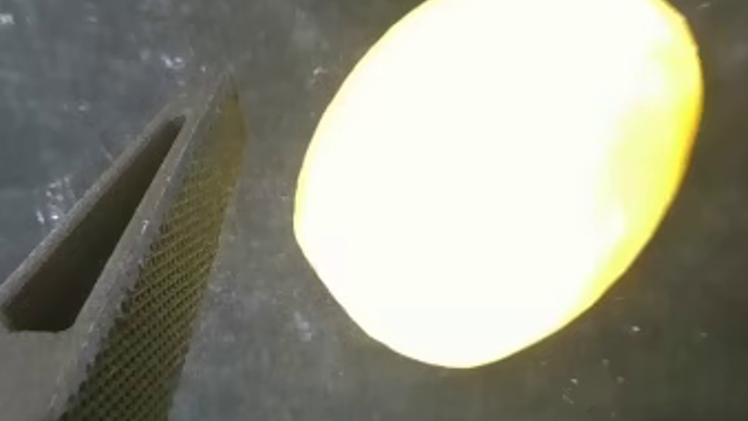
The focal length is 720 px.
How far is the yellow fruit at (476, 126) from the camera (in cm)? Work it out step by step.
True size ~ 6.0 cm
Edges: (385, 35), (622, 272)
Size in pixels = sqrt((622 - 385)**2 + (272 - 35)**2) = 335 px
Distance from the camera = focal length * true size / size in pixels = 720 * 6.0 / 335 = 12.9 cm
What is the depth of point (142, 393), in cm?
8.8
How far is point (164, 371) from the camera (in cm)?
9.4
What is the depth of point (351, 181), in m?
0.122
